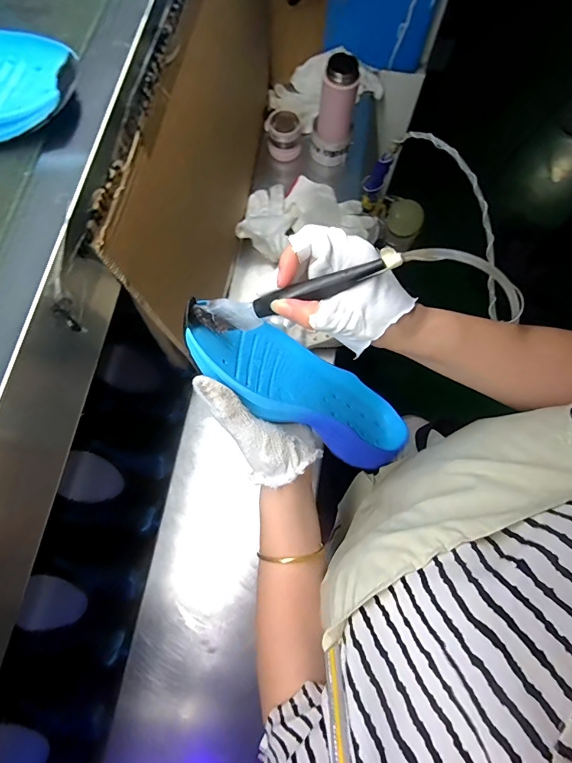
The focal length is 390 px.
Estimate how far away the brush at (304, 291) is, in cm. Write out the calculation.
Opposite edges: (189, 323), (404, 261)
Physical size across the line of sight ≈ 16.9 cm
Apparent size = √((404 - 189)² + (323 - 261)²) = 224 px
Depth = focal length · physical size / apparent size = 390 · 16.9 / 224 = 29.4 cm
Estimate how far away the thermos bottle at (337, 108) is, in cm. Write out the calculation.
Opposite edges: (346, 52), (325, 166)
Physical size across the line of sight ≈ 21.4 cm
Apparent size = √((346 - 325)² + (166 - 52)²) = 116 px
Depth = focal length · physical size / apparent size = 390 · 21.4 / 116 = 71.9 cm
